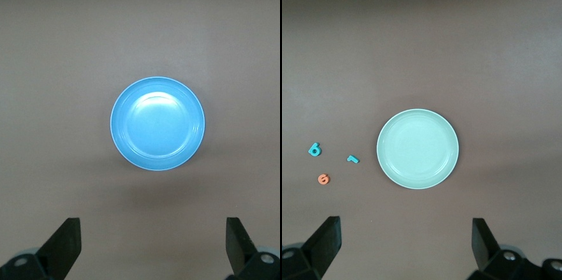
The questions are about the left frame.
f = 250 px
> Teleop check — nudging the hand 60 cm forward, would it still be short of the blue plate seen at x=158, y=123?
No.
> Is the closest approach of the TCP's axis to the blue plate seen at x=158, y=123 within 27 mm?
No.
